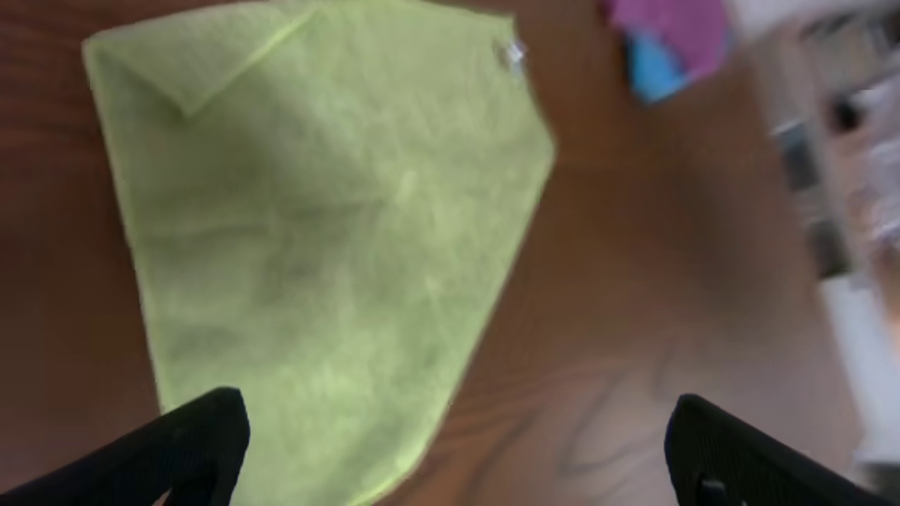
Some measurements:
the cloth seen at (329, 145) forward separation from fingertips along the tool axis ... 19 cm
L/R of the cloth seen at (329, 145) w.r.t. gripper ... left
